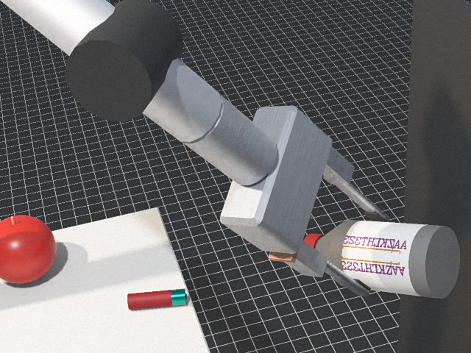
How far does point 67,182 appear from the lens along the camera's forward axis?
2401mm

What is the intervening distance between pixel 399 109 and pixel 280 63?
0.48 meters

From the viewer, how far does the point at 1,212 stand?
230.8cm

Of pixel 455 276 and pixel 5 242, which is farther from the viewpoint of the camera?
pixel 5 242

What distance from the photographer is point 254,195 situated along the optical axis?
615mm

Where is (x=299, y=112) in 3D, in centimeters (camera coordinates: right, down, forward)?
(4.7, -4.7, 63.6)

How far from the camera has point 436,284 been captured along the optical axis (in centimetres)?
70.0

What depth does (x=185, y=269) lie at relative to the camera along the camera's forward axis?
2.06m

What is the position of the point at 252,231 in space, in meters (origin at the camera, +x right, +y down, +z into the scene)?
(0.012, 0.039, 0.620)

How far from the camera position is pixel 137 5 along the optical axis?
533 millimetres

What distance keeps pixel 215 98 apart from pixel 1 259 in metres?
0.51

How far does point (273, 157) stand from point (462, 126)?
488 millimetres

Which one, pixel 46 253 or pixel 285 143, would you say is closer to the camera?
pixel 285 143

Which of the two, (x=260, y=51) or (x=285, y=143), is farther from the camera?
(x=260, y=51)

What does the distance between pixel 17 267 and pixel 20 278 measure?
18 mm

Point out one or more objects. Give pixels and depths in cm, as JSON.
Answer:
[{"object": "bottle", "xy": [394, 256], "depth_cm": 70.5}]

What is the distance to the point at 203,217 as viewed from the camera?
2.23m

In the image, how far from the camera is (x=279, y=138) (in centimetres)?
62.6
